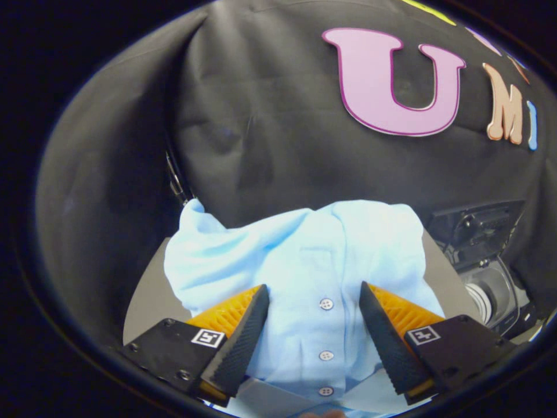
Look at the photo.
Find the distance between point 298,173 and point 163,198.
1) 48.0 inches
2) 25.4 inches
3) 13.4 inches
4) 90.7 inches
=> 3)
What is the Euclidean distance between point 170,138 and point 325,159?
1) 27.4 inches
2) 16.5 inches
3) 9.9 inches
=> 2)
How far off is point 170,138 from whoever took this picture?
1) 8.9 inches
2) 16.5 inches
=> 2)
